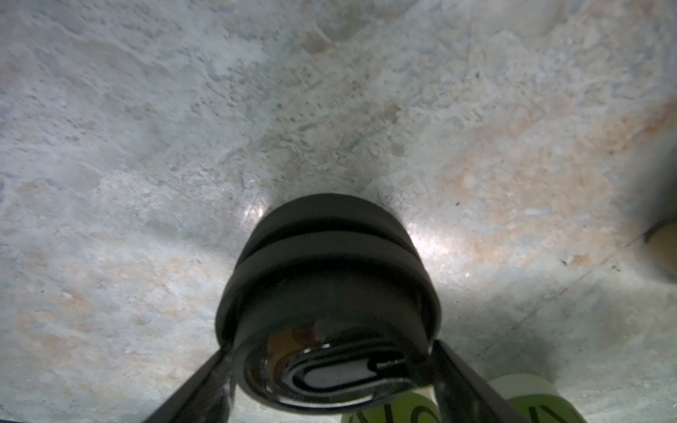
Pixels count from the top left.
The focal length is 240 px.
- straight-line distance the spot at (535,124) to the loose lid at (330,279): 96 millimetres
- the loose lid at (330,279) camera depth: 72 millimetres
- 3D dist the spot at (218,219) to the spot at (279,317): 61 millimetres
